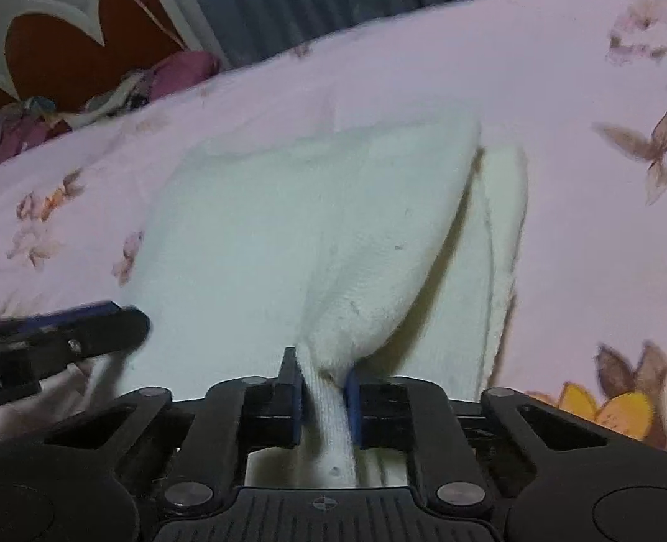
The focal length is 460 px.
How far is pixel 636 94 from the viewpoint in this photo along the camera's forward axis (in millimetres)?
222

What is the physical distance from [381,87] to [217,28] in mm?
1392

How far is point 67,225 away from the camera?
387 mm

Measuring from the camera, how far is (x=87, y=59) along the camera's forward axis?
1.577m

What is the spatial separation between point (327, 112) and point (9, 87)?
2228 millimetres

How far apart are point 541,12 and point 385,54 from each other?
0.139 m

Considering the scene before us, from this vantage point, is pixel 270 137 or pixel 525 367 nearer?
pixel 525 367

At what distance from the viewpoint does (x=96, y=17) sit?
4.736 feet

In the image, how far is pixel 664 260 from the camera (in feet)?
0.526

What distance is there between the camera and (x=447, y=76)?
0.983 feet

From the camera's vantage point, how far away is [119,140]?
475 millimetres

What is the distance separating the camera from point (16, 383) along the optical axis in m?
0.158

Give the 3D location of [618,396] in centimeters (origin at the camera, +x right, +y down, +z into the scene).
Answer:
(10.3, 4.7, 14.0)

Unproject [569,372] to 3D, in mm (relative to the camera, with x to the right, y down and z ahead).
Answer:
(88, 38, 154)

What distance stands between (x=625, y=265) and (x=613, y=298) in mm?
18

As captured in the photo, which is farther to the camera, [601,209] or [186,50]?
[186,50]

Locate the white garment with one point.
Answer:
(301, 217)

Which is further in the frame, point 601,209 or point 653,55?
point 653,55
